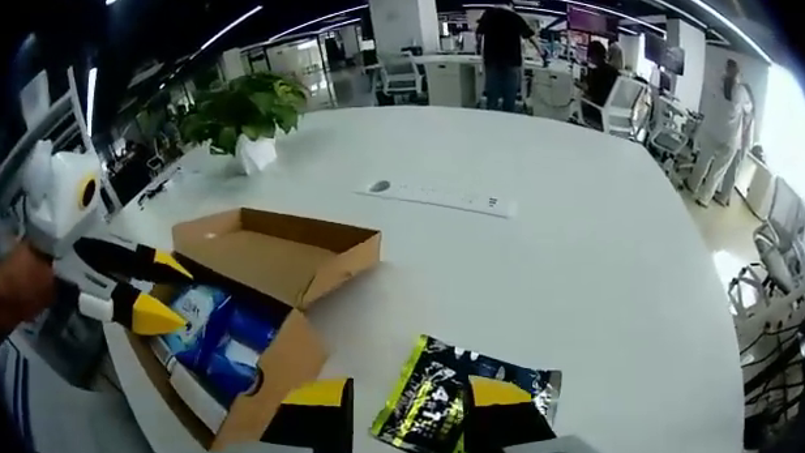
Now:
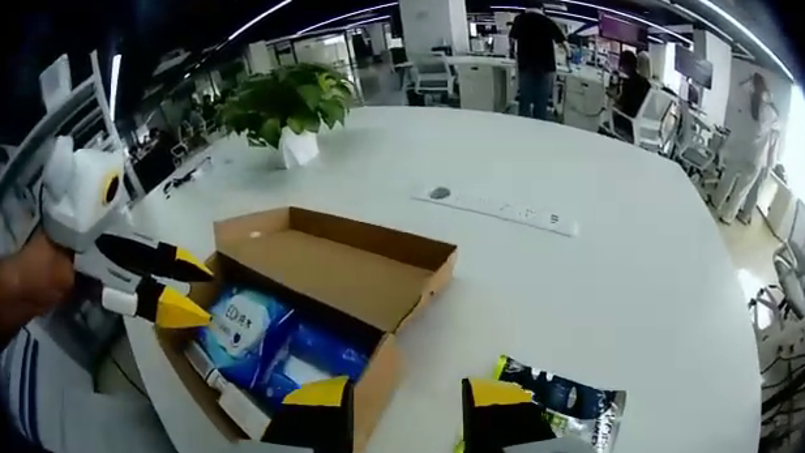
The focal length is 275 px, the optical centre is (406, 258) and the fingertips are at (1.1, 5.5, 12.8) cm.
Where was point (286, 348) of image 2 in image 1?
[228, 333]
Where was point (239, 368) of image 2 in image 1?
[189, 352]
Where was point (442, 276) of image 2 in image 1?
[363, 259]
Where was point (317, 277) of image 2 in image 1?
[257, 268]
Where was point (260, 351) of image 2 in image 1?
[203, 335]
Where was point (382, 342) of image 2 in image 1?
[287, 317]
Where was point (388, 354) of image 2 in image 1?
[299, 330]
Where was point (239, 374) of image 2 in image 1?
[186, 355]
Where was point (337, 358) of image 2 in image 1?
[263, 337]
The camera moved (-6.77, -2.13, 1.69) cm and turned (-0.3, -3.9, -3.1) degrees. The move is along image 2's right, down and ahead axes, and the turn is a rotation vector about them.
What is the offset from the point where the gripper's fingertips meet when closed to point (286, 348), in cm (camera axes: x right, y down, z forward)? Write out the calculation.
Same point in image 1: (228, 333)
Lens distortion: too large to triangulate
Estimated depth ≈ 25.1 cm
Right of the camera ≈ -12.2 cm
Down from the camera ≈ 9.1 cm
From the fingertips = (right, down, depth) − fingertips = (-12.2, 9.1, 25.1) − (1.1, 5.5, 12.8) = (-13.3, 3.6, 12.3) cm
If I closed now, would that point be between the fingertips? no
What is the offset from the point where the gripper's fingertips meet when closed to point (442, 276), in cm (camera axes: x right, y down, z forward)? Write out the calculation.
Same point in image 1: (363, 259)
Lens distortion: small
Corrected for the turn = (363, 259) rotated by (0.3, 3.9, 3.1) degrees = (382, 256)
Shift in x = 382 − 442 = -60 px
Pixels from centre = 382 − 406 = -24 px
Depth = (focal length × move right − pixels from centre × move ahead) ÷ shift = (275 × (-6.77) − (-24) × 1.69) ÷ (-60) = (-1861.75 − (-40.56)) ÷ (-60) = -1821.19 ÷ (-60) = 30.4 cm
Right of the camera = (x − centre x) × depth ÷ focal length = (442 − 406) × 30.4 ÷ 275 = 4.0 cm
Down from the camera = (y − centre y) × depth ÷ focal length = (276 − 258) × 30.4 ÷ 275 = 2.0 cm
From the fingertips = (right, down, depth) − fingertips = (4.0, 2.0, 30.4) − (1.1, 5.5, 12.8) = (2.9, -3.5, 17.6) cm
If I closed now, would that point be between the fingertips? no
